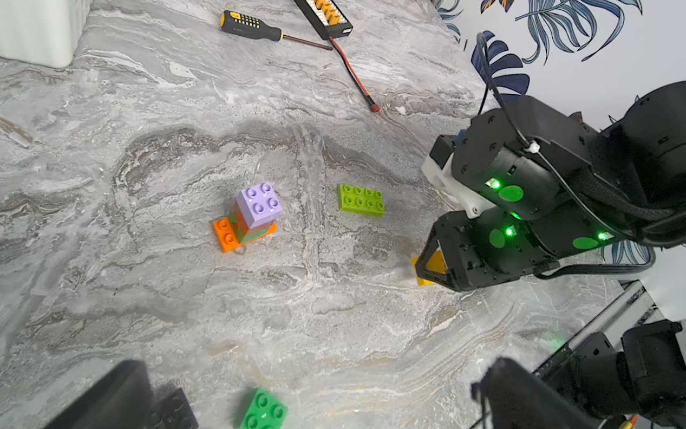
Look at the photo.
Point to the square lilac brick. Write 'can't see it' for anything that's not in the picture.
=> <259, 205>
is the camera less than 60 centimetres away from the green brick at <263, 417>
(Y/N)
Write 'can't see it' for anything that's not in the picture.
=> Y
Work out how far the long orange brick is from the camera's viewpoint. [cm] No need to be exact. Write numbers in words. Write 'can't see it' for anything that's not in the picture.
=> Thirty-seven centimetres
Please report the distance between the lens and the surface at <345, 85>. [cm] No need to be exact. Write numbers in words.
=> Fifty-seven centimetres
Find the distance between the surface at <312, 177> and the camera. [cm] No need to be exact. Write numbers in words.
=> Forty-six centimetres
